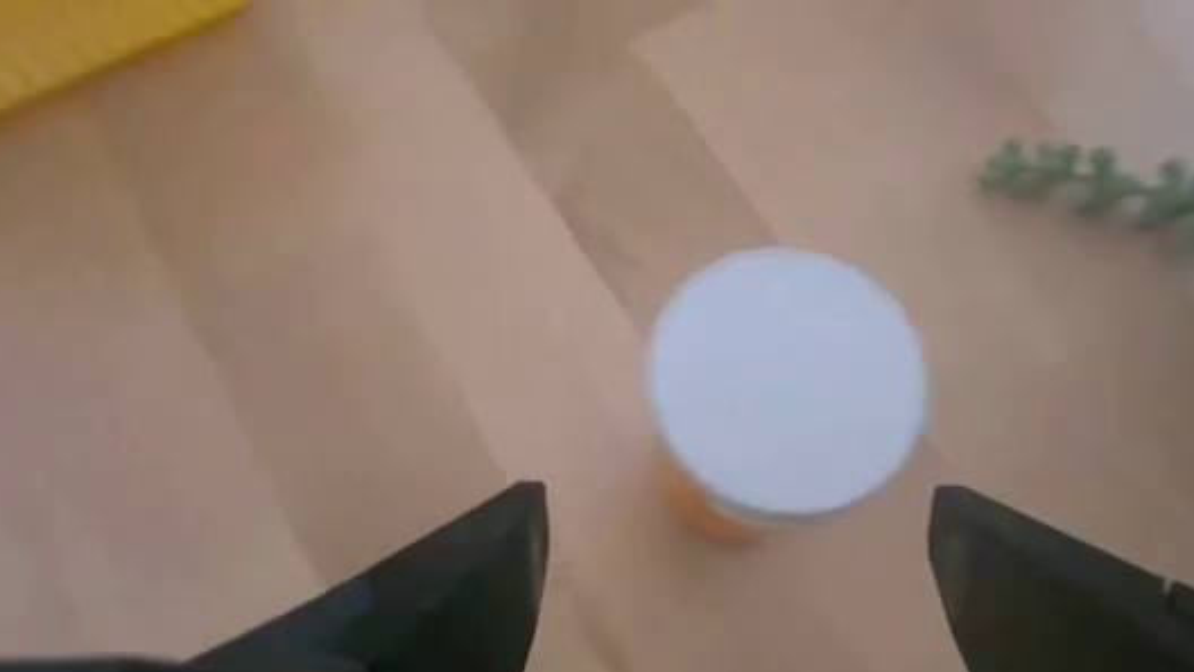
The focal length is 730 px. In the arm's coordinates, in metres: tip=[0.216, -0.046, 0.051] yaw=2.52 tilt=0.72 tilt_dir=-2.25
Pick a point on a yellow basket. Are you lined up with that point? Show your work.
Yellow basket: pixel (23, 44)
Where the gripper would land if lowered vertically: (738, 525)
Error right in the picture ≈ -0.161 m
Error up in the picture ≈ 0.117 m
Picture right, in the arm's axes = (cos(yaw), sin(yaw)) = (cos(2.52), sin(2.52)) = (-0.813, 0.582)
Picture up, in the arm's axes = (-sin(yaw), cos(yaw)) = (-0.582, -0.813)
Move = error right · picture right + error up · picture up = -0.161 · (-0.813, 0.582) + 0.117 · (-0.582, -0.813) = (0.063, -0.189) m
Goal = tip + move = (0.216, -0.046) + (0.063, -0.189) = (0.279, -0.235) m
Length of the move = √(0.063² + (-0.189)²) = 0.199 m
Lined up (within 0.02 m)? 0.199 ≥ 0.02, so no
